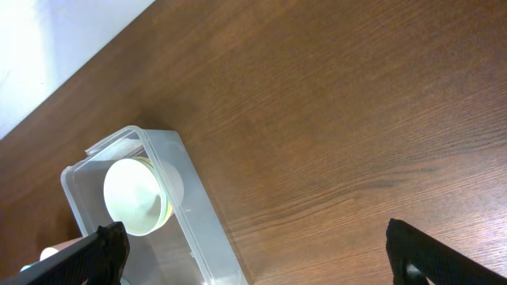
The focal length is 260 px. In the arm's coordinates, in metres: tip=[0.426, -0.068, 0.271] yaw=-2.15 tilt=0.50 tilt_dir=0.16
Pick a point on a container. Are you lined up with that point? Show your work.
Container: pixel (184, 254)
Spot straight below the gripper: (321, 153)
Gap right in the image ≈ -0.232 m
Gap up in the image ≈ -0.193 m
Image right, in the arm's axes = (cos(yaw), sin(yaw)) = (cos(-2.15), sin(-2.15)) = (-0.547, -0.837)
Image up, in the arm's axes = (-sin(yaw), cos(yaw)) = (0.837, -0.547)
Move = gap right × image right + gap up × image up = -0.232 × (-0.547, -0.837) + (-0.193) × (0.837, -0.547) = (-0.035, 0.300) m
Goal = tip + move = (0.426, -0.068) + (-0.035, 0.300) = (0.391, 0.232) m
Distance to move = √((-0.035)² + 0.300²) = 0.302 m
Lined up (within 0.02 m)? 0.302 ≥ 0.02, so no
